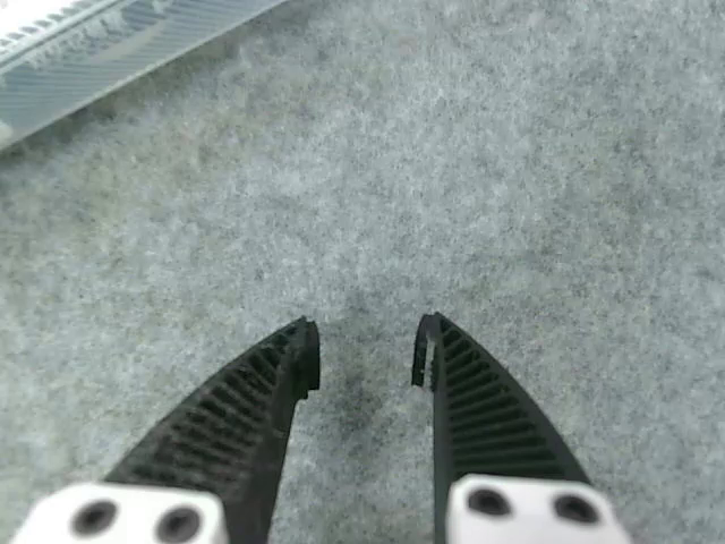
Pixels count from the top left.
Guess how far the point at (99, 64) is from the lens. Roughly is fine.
5 inches
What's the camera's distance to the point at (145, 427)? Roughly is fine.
5 inches
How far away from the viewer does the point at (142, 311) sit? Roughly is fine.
5 inches
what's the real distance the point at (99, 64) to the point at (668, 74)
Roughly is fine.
6 inches
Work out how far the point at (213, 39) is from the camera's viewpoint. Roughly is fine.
5 inches
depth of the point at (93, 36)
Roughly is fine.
5 inches
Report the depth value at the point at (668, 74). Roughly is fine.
6 inches
